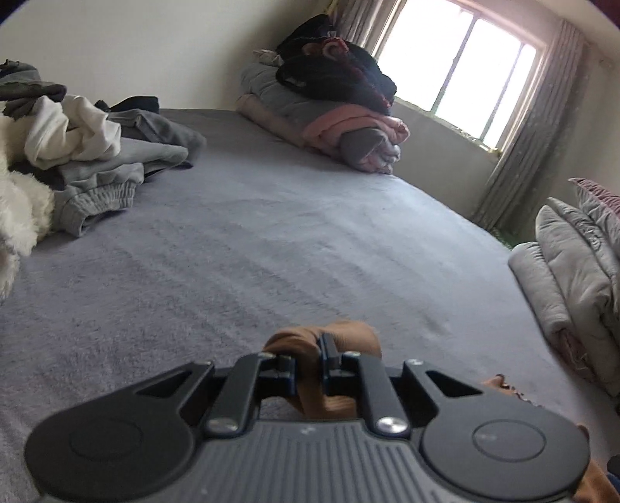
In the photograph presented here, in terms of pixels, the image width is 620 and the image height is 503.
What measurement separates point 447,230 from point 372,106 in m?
0.536

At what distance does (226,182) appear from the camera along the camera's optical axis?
518 mm

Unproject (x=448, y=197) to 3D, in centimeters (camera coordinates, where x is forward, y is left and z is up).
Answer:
(211.9, -115.2, 61.1)

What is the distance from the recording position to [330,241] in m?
0.479

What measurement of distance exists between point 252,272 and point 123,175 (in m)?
0.217

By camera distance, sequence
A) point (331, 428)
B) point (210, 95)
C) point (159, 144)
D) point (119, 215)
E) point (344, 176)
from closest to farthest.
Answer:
point (331, 428) < point (119, 215) < point (159, 144) < point (344, 176) < point (210, 95)

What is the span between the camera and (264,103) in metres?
1.076

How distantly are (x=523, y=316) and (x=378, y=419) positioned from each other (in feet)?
2.480

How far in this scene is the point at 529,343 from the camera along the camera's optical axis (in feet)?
1.586

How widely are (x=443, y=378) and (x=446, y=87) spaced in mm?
2681

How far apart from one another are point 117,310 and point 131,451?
0.215 meters

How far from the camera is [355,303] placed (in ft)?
1.191

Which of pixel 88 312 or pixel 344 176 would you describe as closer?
pixel 88 312

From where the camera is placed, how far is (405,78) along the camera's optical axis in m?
2.011

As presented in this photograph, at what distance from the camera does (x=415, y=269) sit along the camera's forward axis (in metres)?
0.527

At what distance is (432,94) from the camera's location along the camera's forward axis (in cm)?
198.6

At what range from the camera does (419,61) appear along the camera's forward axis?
1882mm

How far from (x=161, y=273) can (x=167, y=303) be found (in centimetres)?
4.3

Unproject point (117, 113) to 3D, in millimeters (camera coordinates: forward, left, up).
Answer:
(398, 359, 299)

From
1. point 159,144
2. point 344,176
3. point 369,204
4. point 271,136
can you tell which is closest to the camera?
point 159,144

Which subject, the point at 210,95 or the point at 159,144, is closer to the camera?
the point at 159,144

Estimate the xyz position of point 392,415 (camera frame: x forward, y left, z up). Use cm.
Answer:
(6.5, -2.1, -3.6)
